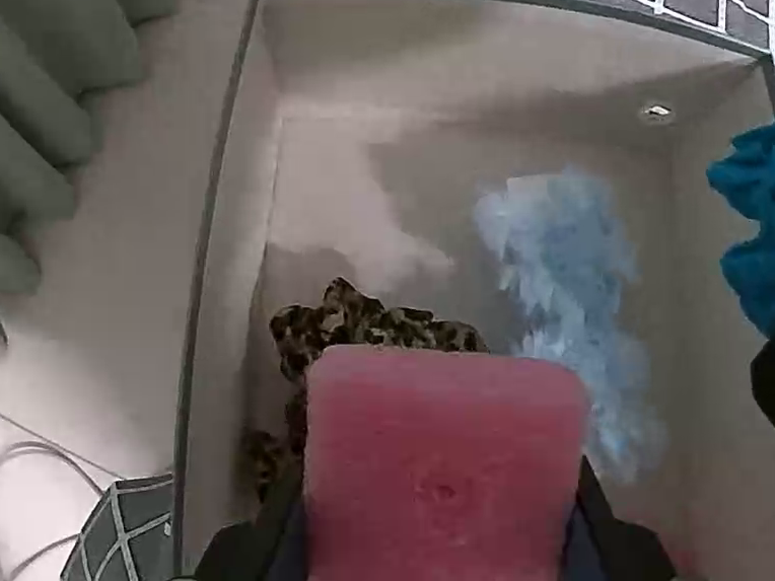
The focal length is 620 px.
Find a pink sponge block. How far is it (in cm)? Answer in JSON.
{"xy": [439, 484], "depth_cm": 10.0}
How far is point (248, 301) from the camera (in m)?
0.231
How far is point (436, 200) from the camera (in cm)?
28.3
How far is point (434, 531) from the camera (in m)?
0.102
